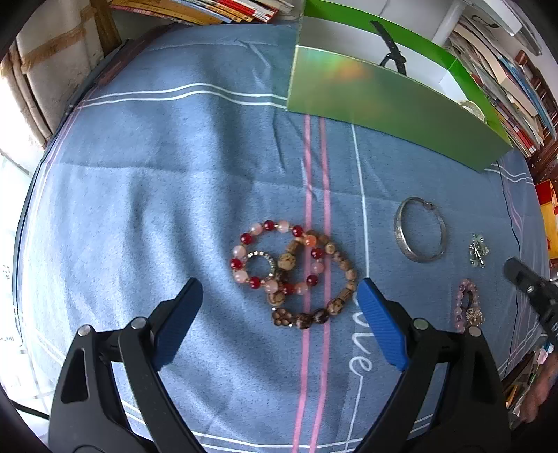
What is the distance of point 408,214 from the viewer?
16.2 cm

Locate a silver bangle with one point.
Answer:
(420, 234)

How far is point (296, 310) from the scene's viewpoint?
133 millimetres

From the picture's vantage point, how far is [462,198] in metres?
0.175

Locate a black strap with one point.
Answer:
(391, 45)

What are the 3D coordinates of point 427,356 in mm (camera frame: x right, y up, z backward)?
(50, -46, -48)

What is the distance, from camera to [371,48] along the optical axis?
0.232m

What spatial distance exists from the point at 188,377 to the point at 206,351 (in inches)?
1.09

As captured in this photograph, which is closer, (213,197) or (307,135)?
(213,197)

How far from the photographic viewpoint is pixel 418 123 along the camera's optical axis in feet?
0.518

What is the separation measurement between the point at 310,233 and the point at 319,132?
9.5cm

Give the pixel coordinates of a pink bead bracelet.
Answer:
(469, 307)

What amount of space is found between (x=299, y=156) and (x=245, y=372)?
16.7cm

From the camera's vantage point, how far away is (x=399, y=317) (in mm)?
73

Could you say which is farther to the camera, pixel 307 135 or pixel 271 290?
pixel 307 135

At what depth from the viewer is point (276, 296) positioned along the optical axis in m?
0.127

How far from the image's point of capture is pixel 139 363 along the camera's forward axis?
4.5 cm

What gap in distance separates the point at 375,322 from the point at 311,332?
0.190ft

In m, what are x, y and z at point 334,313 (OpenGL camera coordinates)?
(0.036, -0.060, -0.128)

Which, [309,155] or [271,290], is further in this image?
[309,155]
